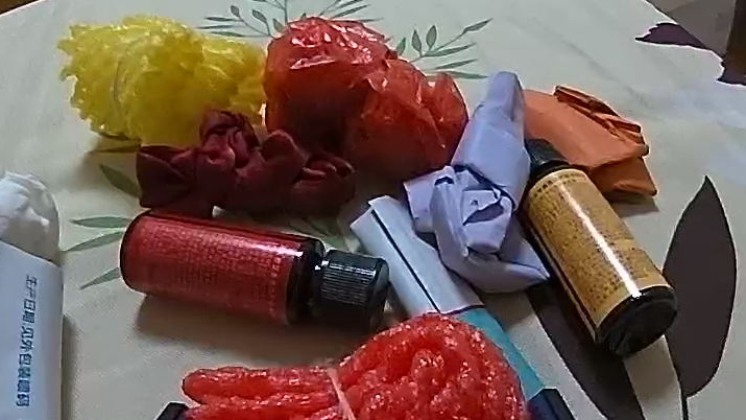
A gripper closing on the black cap near [349, 286] needs an opening of about 1.9 cm.
Seen from the camera, the black cap near [349, 286] lies at a depth of 15.7 cm.
